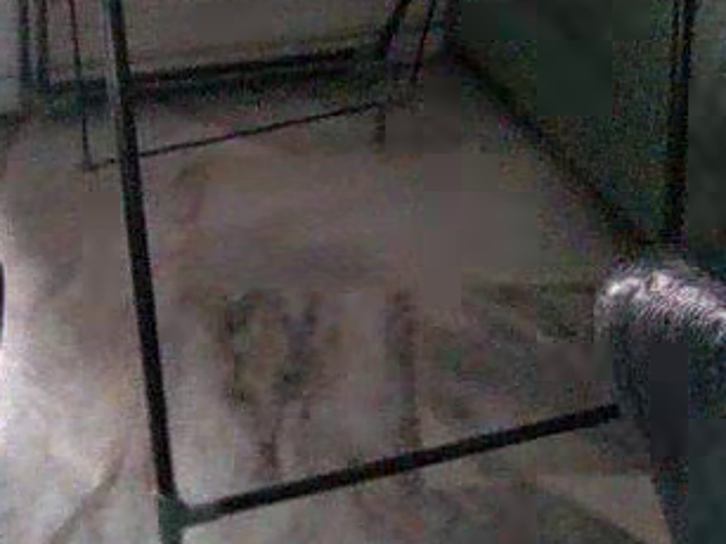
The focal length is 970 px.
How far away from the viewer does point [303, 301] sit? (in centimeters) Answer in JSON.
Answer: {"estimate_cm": 117.0}
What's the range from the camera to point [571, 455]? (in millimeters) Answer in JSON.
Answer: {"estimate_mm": 1047}
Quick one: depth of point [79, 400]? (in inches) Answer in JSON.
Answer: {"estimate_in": 39.4}
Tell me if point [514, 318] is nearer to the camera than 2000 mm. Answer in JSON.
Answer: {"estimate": true}
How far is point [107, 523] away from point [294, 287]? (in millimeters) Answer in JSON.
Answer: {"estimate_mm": 394}
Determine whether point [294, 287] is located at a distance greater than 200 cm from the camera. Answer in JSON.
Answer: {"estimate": false}
